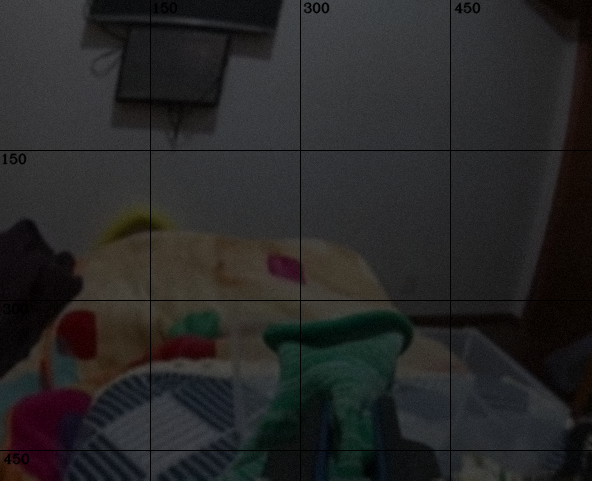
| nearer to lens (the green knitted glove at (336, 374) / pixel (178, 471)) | The green knitted glove at (336, 374) |
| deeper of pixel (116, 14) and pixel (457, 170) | Pixel (457, 170) |
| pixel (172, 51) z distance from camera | 1326 mm |
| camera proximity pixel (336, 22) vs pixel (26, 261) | Pixel (26, 261) |
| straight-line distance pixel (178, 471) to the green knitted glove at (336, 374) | 196 mm |
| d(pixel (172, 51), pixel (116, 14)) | 281 mm |
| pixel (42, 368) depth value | 530 mm |
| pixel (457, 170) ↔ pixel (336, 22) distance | 921 mm |
